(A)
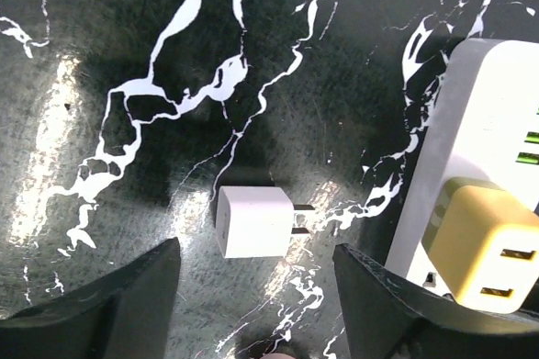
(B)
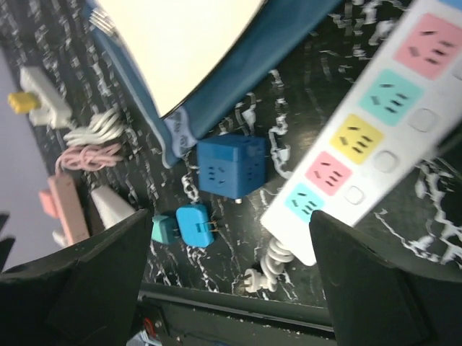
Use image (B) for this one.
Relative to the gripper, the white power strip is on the right.
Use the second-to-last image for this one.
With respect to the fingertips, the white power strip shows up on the right side of the frame.
